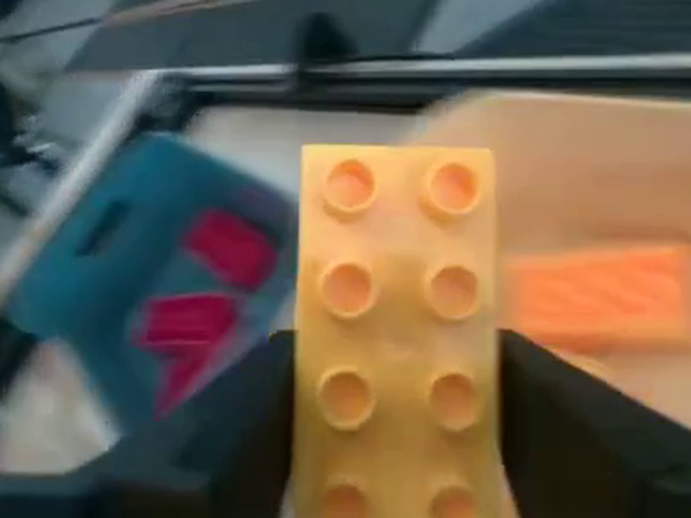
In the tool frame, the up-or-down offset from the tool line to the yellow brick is 0.9 centimetres up.
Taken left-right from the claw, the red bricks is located 9.7 centimetres to the left.
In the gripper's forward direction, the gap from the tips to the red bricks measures 21.7 centimetres.
